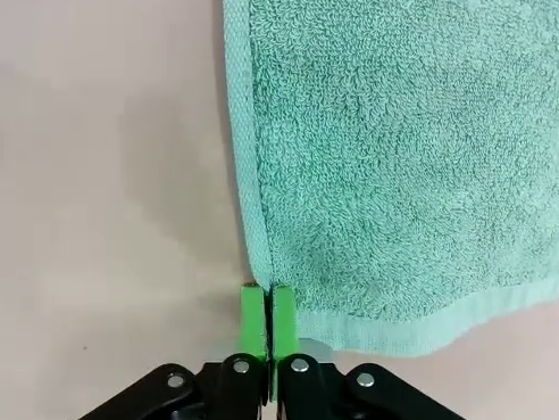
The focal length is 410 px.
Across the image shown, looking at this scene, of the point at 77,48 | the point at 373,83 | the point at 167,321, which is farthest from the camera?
the point at 167,321

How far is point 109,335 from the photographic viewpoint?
0.151 meters

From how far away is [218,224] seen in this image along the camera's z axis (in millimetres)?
140

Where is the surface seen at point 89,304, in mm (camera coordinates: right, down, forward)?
(-73, 36, 144)

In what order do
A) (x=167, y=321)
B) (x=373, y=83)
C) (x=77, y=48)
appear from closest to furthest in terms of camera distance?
1. (x=77, y=48)
2. (x=373, y=83)
3. (x=167, y=321)

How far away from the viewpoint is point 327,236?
149mm

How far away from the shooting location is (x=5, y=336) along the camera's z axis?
0.143 meters

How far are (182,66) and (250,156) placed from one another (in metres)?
0.036

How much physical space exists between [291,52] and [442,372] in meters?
0.175

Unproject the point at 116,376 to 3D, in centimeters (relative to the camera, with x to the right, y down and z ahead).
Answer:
(-7.1, 7.3, 16.0)

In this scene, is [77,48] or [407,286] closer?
[77,48]

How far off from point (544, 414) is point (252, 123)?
1.063 feet

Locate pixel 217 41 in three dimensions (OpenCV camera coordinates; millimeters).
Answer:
(-18, -51, 117)

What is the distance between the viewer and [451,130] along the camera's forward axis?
14.1cm

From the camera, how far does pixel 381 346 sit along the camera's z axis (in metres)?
0.178

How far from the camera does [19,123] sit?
0.113 meters

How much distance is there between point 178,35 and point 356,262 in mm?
103

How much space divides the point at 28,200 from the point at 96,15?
6.7 centimetres

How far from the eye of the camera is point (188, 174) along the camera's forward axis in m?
0.131

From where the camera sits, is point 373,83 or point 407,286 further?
point 407,286

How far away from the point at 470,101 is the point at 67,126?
141mm

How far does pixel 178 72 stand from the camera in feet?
0.387

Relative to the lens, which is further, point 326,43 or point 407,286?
point 407,286
